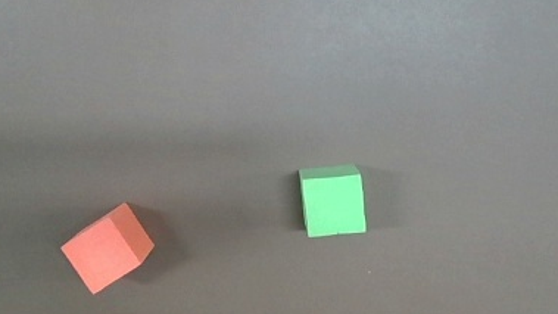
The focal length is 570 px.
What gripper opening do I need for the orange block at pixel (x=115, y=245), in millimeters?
Probably around 77mm.
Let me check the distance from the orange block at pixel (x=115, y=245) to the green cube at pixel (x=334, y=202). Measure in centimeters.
Looks like 22.7cm.
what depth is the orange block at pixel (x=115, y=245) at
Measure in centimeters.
About 57.8cm from the camera.
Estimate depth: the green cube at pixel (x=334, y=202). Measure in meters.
Depth: 0.565m.
